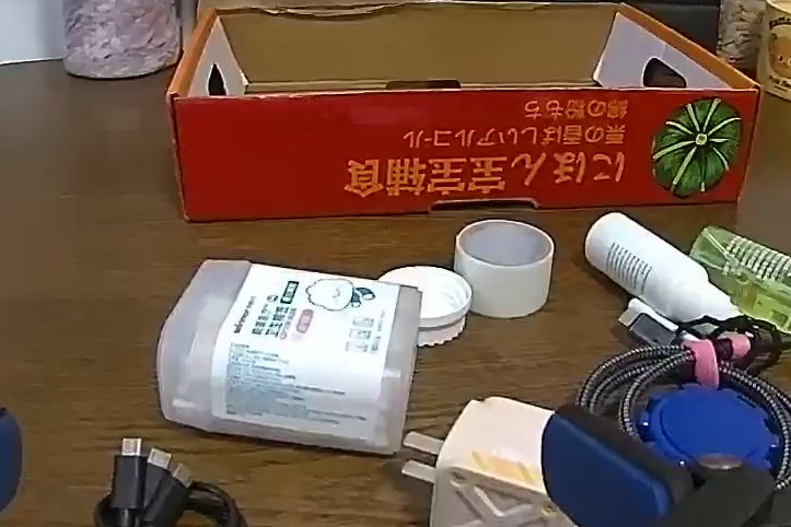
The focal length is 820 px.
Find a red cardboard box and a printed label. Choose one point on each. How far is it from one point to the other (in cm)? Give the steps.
Red cardboard box: at (418, 107), depth ≈ 40.8 cm
Printed label: at (302, 339), depth ≈ 26.6 cm
Difference in the image plane ≈ 11.3 cm
Depth difference = 40.8 - 26.6 = 14.2 cm
Straight-line distance = √(difference in the image plane² + depth difference²) = √(11.3² + 14.2²) = 18.1 cm
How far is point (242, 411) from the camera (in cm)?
26.8
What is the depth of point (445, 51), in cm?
62.6
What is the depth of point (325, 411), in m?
0.261
